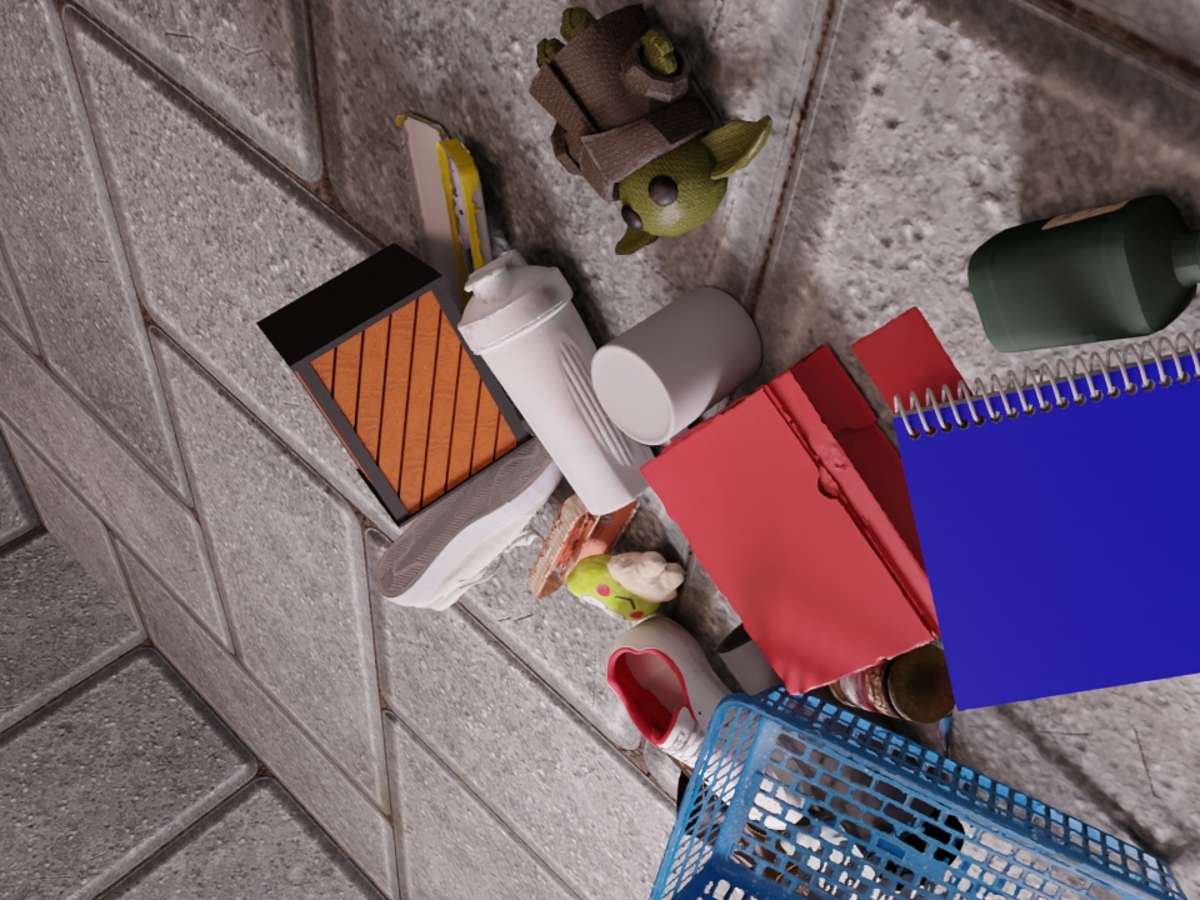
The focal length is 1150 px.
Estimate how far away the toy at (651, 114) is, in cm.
73.7
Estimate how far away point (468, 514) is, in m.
1.044
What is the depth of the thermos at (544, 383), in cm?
94.4
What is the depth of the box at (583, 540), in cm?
107.7
